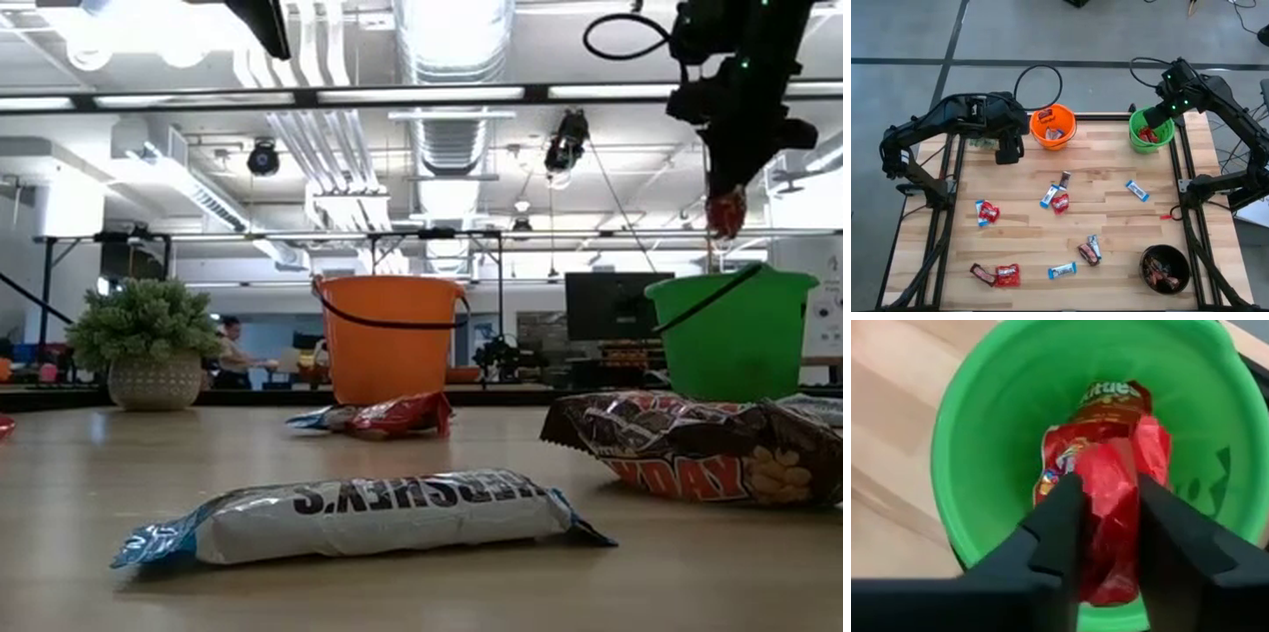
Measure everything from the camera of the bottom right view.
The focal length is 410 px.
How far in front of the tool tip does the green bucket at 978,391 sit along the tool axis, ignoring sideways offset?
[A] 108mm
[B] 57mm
[A] 108mm

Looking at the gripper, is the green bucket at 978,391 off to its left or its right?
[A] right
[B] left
[B] left

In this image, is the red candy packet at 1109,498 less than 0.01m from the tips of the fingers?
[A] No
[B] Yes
[A] No

